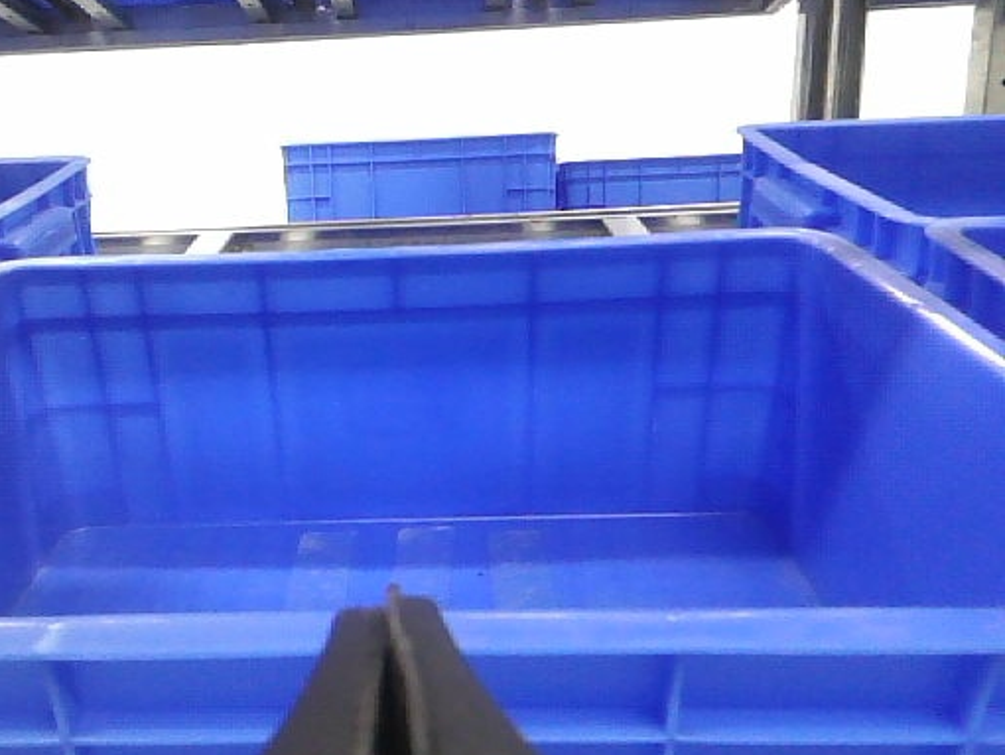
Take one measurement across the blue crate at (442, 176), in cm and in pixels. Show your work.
Real size: about 40.0 cm
Edges: (287, 184), (555, 171)
Size in pixels = sqrt((555 - 287)^2 + (184 - 171)^2) = 268 px
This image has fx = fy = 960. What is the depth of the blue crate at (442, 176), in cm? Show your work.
Distance from the camera = focal length * real size / size in pixels = 960 * 40.0 / 268 = 143.3 cm
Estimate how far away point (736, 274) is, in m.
0.478
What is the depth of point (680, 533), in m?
0.517
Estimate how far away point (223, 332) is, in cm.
50.4
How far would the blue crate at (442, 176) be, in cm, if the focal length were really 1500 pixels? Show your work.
Distance from the camera = focal length * real size / size in pixels = 1500 * 40.0 / 268 = 223.9 cm
